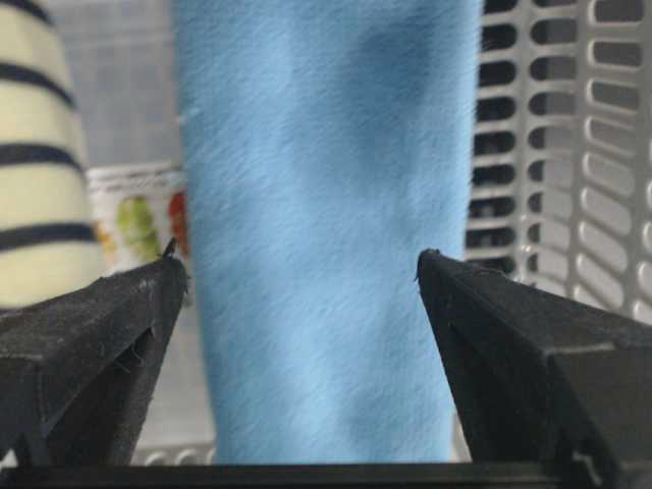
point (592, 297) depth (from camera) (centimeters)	26.1
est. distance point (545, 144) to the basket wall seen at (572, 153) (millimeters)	11
